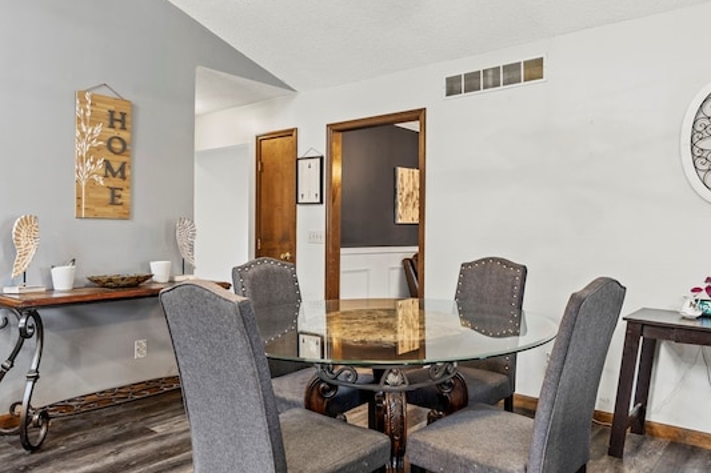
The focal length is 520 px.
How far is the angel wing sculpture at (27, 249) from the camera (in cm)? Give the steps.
Endpoints: (22, 215), (21, 275)
True span ≈ 35.4 cm
Span in the image = √((22 - 21)² + (275 - 215)²) = 60 px
Depth = focal length × true span / span in the image = 520 × 35.4 / 60 = 306.8 cm
